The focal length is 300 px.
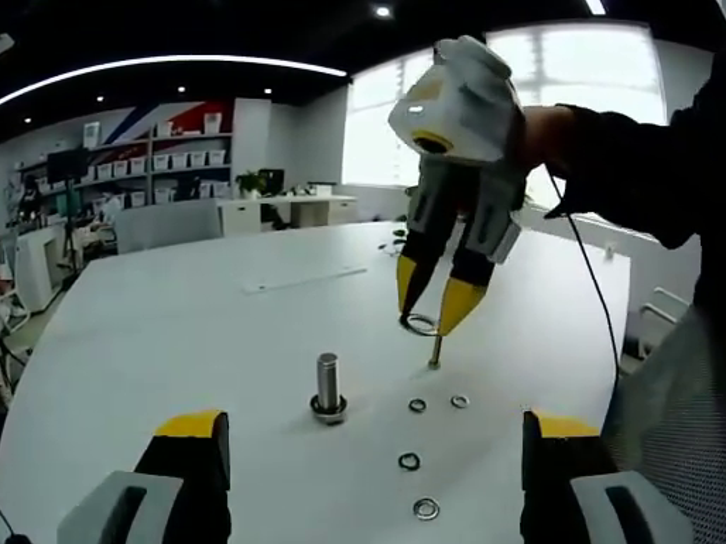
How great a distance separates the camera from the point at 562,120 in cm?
18.8

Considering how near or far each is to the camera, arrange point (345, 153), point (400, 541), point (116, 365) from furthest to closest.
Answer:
point (345, 153), point (116, 365), point (400, 541)

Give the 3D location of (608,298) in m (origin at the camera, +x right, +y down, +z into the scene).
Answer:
(0.662, 0.063, 0.609)

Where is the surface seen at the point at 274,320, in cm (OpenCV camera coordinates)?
(-13.7, 7.4, 44.8)

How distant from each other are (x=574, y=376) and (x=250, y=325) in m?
0.47

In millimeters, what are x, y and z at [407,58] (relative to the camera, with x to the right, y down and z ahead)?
(571, -2847, 3219)

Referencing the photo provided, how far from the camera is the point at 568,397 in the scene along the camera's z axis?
10.79 inches

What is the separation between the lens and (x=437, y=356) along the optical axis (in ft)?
1.13

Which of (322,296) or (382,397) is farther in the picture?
(322,296)

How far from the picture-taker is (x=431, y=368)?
1.134ft

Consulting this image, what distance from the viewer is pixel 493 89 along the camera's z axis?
0.13 m

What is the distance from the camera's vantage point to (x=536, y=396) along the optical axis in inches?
11.17

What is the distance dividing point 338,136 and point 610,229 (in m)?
4.14

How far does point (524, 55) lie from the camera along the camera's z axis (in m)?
1.99

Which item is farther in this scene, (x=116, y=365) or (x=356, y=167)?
(x=356, y=167)

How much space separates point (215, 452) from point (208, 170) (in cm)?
576.4

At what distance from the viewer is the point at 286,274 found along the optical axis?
66.3 cm

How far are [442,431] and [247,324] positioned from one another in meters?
0.32

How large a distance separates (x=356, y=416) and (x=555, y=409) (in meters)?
0.22

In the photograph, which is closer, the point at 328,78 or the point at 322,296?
the point at 322,296

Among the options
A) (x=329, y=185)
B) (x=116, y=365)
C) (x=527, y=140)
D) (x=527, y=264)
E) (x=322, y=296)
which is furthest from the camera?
(x=329, y=185)

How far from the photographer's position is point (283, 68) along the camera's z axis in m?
4.25

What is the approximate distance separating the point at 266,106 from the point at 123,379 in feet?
20.23
